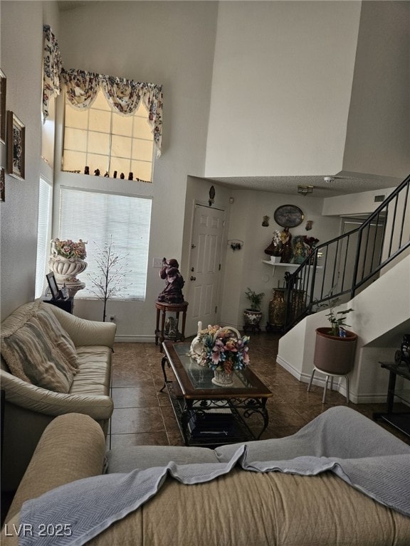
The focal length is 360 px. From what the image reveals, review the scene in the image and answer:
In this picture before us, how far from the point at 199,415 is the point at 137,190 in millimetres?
3428

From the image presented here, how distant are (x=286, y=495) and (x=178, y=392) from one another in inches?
75.6

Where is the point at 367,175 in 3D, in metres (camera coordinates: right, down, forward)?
(1.92, -1.15, 4.29)

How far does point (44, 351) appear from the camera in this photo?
8.43 ft

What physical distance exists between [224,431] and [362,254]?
4870 millimetres

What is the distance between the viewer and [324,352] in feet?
12.7

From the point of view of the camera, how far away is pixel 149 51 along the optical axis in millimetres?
5023

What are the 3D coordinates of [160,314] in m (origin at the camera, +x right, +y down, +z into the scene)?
(-0.67, 0.63, 5.48)

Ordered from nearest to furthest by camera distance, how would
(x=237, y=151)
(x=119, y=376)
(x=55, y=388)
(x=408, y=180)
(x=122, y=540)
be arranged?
(x=122, y=540), (x=55, y=388), (x=408, y=180), (x=119, y=376), (x=237, y=151)

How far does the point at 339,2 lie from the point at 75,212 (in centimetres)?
410

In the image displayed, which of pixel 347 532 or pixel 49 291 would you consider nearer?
pixel 347 532

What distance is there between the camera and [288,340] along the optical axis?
15.9ft

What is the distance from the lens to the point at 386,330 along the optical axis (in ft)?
11.7

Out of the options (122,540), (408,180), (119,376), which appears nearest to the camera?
(122,540)

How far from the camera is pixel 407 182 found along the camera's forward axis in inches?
138

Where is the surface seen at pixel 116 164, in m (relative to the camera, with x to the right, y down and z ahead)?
(-1.27, -1.56, 5.23)

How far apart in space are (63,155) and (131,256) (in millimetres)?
1655

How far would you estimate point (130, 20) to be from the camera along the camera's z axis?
4906mm

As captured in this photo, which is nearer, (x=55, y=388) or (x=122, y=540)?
(x=122, y=540)

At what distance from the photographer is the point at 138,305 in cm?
541

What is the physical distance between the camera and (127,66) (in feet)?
16.4

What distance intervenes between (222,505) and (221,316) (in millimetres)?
5733
